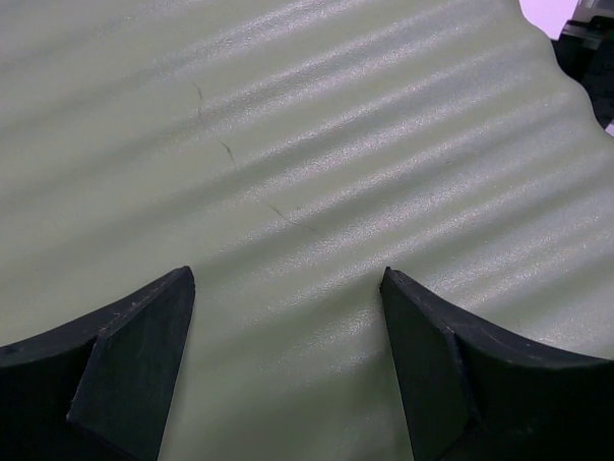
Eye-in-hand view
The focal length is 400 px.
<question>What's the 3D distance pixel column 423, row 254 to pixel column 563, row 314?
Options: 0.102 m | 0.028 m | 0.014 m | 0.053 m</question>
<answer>0.053 m</answer>
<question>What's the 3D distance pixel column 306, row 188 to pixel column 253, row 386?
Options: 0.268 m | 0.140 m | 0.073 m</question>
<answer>0.073 m</answer>
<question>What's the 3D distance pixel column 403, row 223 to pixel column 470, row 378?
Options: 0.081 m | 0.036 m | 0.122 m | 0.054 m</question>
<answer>0.081 m</answer>
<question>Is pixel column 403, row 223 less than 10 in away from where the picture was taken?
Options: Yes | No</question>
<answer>Yes</answer>
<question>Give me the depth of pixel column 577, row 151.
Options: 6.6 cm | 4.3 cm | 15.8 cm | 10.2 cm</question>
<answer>15.8 cm</answer>
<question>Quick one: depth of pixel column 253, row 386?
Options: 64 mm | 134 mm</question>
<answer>134 mm</answer>
